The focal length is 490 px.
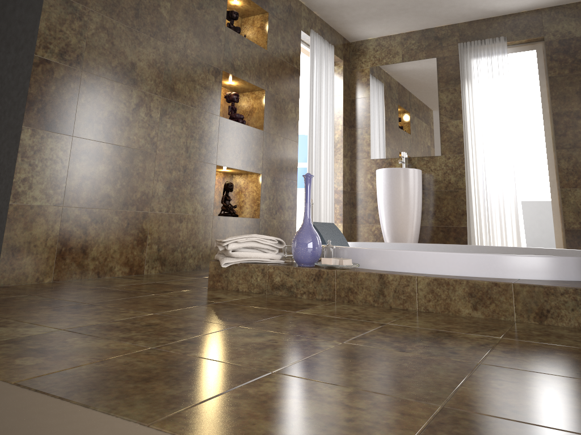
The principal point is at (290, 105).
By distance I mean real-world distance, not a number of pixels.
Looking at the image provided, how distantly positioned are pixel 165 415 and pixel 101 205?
2.07 metres

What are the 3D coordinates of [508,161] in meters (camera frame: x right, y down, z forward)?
(2.10, 0.54, 4.72)

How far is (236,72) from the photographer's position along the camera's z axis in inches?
151

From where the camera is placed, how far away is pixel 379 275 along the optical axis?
1.92 m

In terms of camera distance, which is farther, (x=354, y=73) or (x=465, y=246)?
(x=354, y=73)

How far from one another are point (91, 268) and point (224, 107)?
1844 mm

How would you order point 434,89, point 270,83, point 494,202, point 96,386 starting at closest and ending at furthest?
point 96,386 < point 270,83 < point 494,202 < point 434,89

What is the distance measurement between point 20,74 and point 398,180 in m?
3.48

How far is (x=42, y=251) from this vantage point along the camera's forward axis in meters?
2.33

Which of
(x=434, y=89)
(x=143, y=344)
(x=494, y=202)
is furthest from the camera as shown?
(x=434, y=89)

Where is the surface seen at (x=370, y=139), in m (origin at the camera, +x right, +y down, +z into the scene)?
(0.90, 0.39, 5.51)

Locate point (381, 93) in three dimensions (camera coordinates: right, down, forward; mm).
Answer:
(1032, -133, 5559)

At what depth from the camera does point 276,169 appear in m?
4.20

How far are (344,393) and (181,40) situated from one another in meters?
2.77

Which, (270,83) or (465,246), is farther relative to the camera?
(270,83)

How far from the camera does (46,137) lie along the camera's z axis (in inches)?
94.7

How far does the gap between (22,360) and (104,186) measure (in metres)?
1.72

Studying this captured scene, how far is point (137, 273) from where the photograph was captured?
2803 millimetres

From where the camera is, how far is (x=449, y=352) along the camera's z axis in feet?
3.91

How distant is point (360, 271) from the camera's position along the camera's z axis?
6.54 feet

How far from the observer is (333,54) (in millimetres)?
5404

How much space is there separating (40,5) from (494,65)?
4.19m

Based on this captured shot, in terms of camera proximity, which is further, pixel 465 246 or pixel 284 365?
pixel 465 246
